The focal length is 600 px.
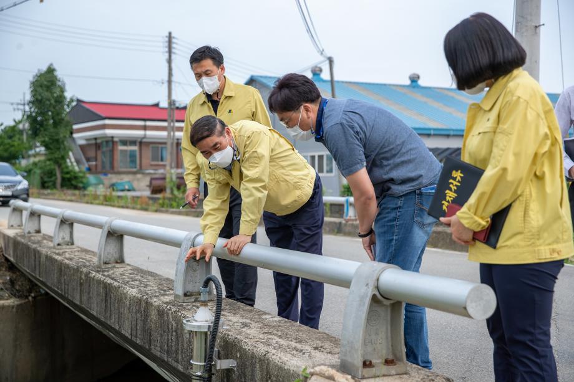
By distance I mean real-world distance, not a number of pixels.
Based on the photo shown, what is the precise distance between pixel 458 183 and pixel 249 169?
148 cm

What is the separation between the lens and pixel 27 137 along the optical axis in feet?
133

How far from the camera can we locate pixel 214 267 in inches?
333

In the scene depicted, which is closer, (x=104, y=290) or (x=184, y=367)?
(x=184, y=367)

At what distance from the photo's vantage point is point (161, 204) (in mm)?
22156

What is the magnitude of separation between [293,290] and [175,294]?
0.81 metres

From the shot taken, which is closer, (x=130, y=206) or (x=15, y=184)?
(x=15, y=184)

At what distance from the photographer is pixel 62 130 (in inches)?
1453

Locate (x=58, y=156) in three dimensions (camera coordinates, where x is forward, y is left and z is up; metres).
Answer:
(36.84, 14.13, 2.16)

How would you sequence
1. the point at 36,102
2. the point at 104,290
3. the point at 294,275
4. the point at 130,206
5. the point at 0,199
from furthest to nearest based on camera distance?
1. the point at 36,102
2. the point at 130,206
3. the point at 0,199
4. the point at 104,290
5. the point at 294,275

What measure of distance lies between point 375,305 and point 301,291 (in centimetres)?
151

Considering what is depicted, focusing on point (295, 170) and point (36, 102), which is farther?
point (36, 102)

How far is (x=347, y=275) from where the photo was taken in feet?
8.79

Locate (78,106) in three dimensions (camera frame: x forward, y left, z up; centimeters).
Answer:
(4925, 1719, 701)

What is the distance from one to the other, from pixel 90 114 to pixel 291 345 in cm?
4693

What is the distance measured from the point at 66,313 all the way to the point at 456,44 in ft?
23.3

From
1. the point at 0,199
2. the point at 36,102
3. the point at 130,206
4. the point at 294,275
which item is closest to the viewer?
the point at 294,275

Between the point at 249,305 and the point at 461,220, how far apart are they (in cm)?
246

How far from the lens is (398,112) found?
2594 centimetres

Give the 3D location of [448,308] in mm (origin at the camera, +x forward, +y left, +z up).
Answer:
(2121, -576, -417)

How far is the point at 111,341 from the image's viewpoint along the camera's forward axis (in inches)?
317

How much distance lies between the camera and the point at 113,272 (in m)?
5.02

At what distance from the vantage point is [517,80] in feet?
7.30
